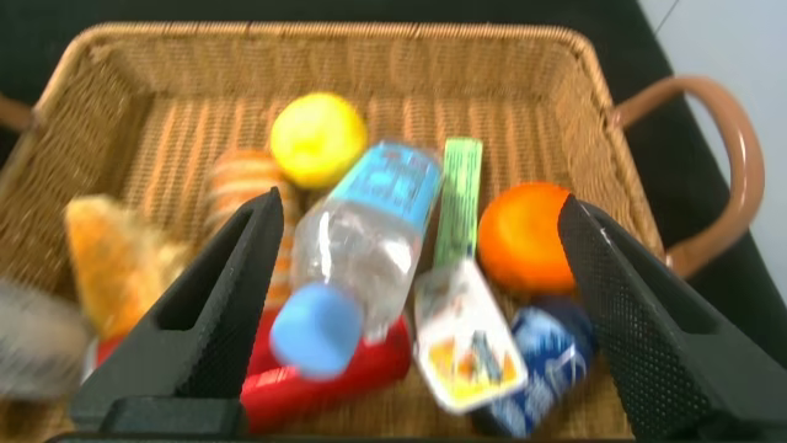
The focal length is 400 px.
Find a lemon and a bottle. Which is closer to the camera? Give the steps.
Lemon: pixel (317, 131), depth ≈ 26.2 cm
Bottle: pixel (359, 233), depth ≈ 18.2 cm
Depths: 18.2 < 26.2
Closer: bottle
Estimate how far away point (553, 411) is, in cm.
24.9
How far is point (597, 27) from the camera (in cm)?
42.9
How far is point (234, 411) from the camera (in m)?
0.064
